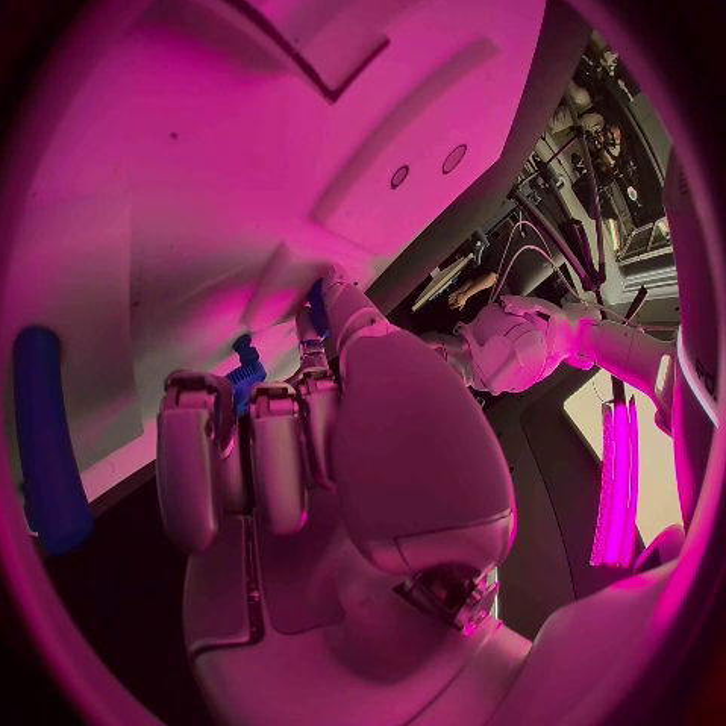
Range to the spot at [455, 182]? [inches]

5.3 in

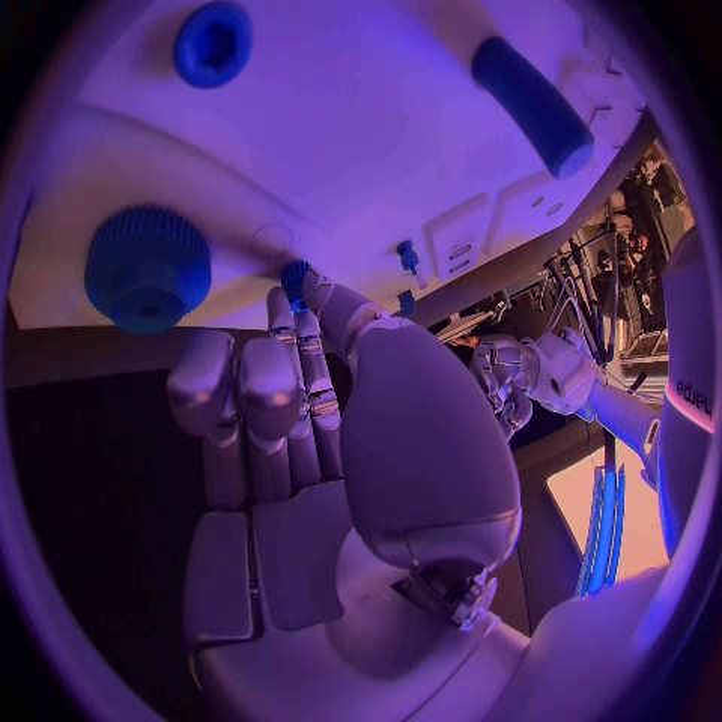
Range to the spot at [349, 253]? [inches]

5.2 in

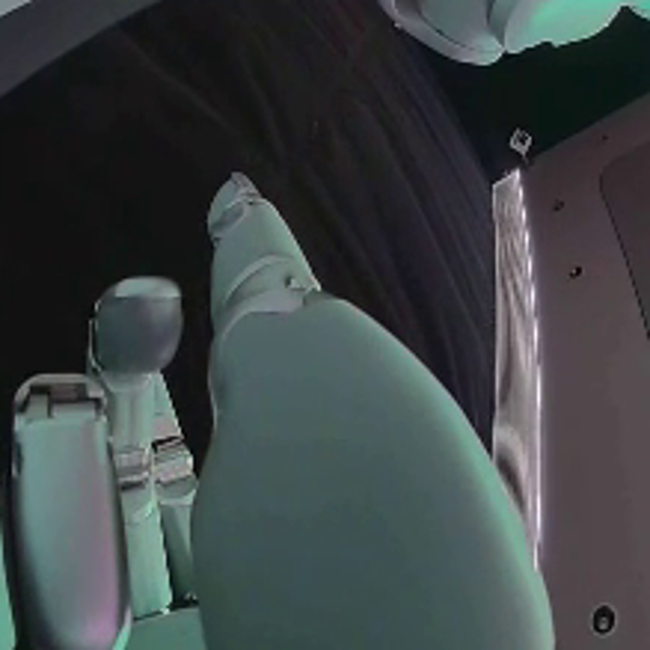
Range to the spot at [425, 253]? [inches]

57.8 in

